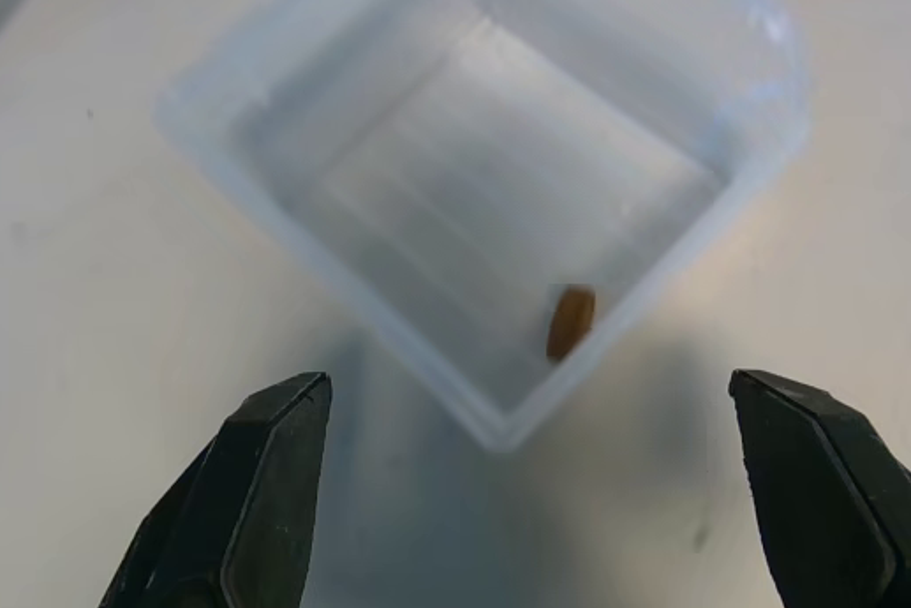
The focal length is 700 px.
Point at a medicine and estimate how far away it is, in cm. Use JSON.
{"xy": [570, 321], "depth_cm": 16.7}
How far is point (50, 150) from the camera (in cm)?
22.0
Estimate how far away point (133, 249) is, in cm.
19.9
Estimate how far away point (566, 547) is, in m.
0.152
